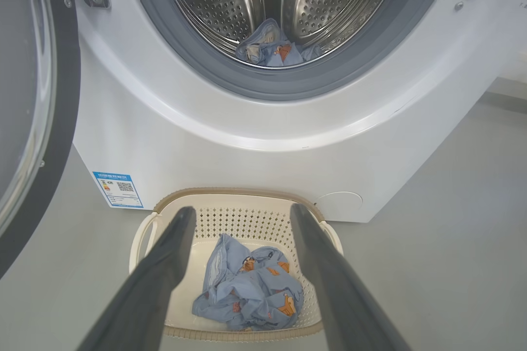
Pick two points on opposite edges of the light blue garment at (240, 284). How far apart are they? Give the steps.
Real span: about 17.6 cm
Opposite edges: (206, 272), (302, 306)
Span in pixels = sqrt((302 - 206)^2 + (306 - 272)^2) = 102 px
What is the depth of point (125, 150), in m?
0.371
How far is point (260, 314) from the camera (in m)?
0.349
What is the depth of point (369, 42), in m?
0.288
